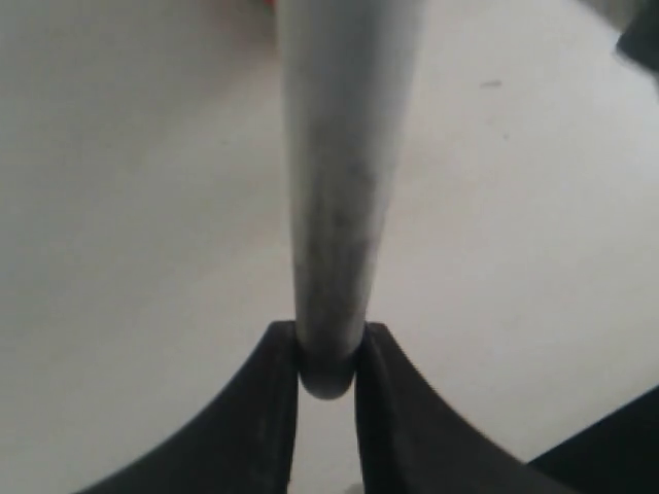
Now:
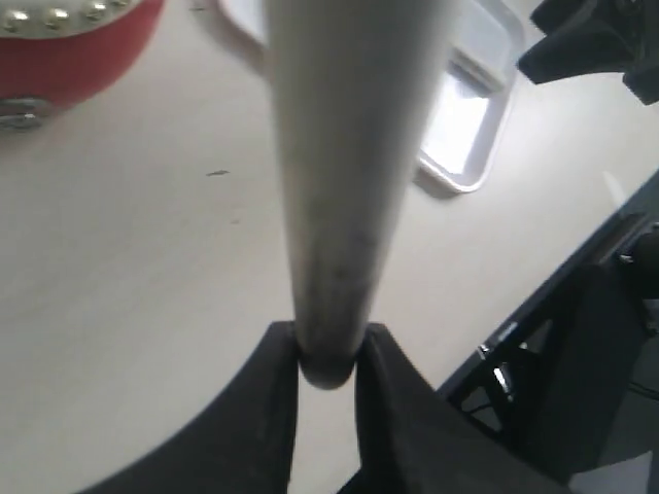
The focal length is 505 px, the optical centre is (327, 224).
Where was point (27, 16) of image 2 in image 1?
out of view
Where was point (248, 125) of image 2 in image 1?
[532, 34]
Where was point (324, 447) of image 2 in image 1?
[572, 376]
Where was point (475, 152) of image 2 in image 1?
out of view
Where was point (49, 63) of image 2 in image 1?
out of view
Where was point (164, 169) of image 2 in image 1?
[443, 80]
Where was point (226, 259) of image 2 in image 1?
[492, 175]
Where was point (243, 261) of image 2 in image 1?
[509, 179]
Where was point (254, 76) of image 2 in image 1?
out of view
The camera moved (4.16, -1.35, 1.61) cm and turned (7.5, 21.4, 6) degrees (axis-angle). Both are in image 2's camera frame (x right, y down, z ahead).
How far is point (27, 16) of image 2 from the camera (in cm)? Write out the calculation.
Same point in image 1: out of view, so can't triangulate
Depth by eye: about 18.4 cm
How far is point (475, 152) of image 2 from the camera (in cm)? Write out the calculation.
Same point in image 1: out of view, so can't triangulate
Depth by eye: about 43.3 cm
